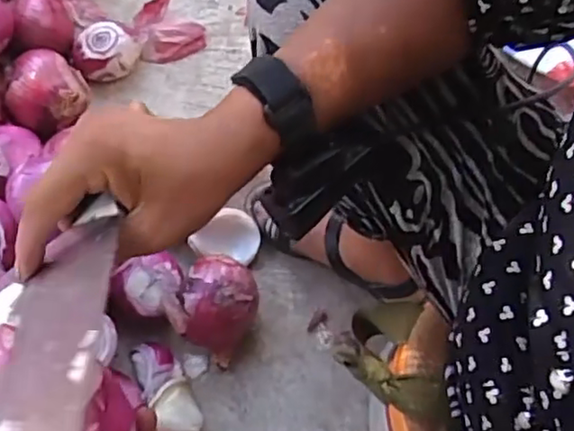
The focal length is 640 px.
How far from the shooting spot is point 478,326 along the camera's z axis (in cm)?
38.9

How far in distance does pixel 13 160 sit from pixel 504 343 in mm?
556

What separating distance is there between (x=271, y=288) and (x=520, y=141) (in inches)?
15.02

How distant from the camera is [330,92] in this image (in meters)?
0.36

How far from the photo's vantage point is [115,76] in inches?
32.10

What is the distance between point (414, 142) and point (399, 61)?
0.240 feet

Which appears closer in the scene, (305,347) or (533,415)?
(533,415)

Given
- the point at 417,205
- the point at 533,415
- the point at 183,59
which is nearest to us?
the point at 533,415

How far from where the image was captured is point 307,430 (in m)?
0.70

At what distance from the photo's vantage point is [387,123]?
0.42m

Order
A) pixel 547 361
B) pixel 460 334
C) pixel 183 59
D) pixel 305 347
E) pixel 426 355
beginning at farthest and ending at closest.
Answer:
pixel 183 59
pixel 305 347
pixel 426 355
pixel 460 334
pixel 547 361

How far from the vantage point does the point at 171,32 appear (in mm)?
846

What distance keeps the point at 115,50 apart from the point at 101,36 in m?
0.03

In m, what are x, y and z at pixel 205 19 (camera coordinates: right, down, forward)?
(-0.111, -0.268, 0.874)

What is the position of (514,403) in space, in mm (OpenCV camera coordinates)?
(126, 104, 362)

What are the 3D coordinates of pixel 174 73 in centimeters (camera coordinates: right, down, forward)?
(-14.9, -18.8, 84.5)

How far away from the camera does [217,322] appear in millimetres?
674

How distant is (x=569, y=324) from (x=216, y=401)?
0.49 meters

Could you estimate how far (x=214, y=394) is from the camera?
71.0cm

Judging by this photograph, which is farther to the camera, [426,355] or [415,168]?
[426,355]

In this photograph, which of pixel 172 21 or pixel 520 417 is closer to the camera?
pixel 520 417

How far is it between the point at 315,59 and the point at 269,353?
1.466 ft

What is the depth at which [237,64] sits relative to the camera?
0.86 m
